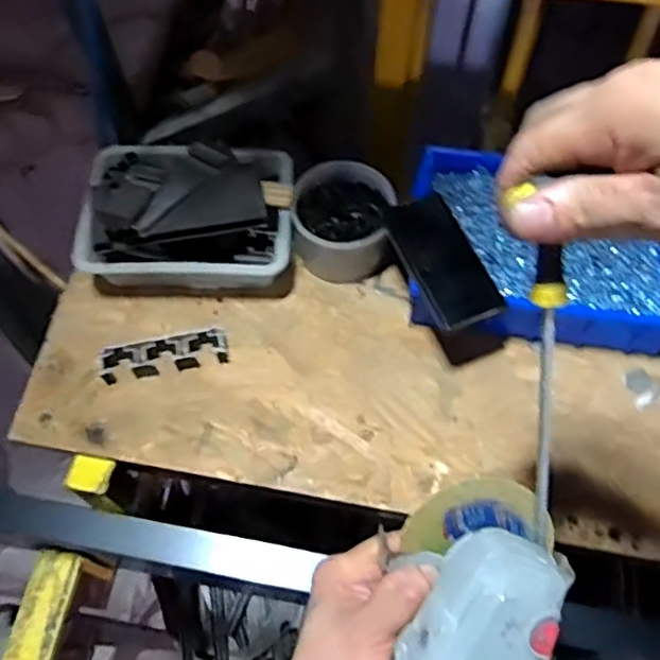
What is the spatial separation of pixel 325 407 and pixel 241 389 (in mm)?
96

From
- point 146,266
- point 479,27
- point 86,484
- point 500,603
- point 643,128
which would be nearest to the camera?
point 643,128

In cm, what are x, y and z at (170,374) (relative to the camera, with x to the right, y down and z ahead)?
(-17.9, 4.9, 75.2)

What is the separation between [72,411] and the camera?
73.6cm

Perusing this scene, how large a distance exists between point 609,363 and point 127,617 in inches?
38.72

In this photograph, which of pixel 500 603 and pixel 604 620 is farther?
pixel 604 620

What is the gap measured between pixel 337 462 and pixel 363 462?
27 mm

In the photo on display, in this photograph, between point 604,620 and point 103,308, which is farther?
point 103,308

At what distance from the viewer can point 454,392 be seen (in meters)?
0.748

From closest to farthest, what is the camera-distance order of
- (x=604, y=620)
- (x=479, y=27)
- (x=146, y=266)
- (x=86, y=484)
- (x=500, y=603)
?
(x=500, y=603), (x=604, y=620), (x=86, y=484), (x=146, y=266), (x=479, y=27)

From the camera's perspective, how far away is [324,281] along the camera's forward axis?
81.0 centimetres

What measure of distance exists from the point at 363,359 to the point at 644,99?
0.528 m

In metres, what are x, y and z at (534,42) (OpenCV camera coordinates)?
(0.247, -0.348, 0.815)

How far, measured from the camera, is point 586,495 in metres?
0.696

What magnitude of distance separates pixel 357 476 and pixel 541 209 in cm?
47.8

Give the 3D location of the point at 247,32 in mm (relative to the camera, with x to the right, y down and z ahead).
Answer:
(-102, -370, 837)

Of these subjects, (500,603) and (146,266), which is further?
(146,266)

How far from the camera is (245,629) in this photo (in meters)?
1.189

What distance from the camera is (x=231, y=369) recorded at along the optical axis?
0.758m

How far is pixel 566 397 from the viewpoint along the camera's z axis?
29.24 inches

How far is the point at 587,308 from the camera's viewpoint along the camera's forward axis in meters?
0.721

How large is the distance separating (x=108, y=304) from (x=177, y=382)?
0.136m

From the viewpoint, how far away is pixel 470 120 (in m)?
0.958
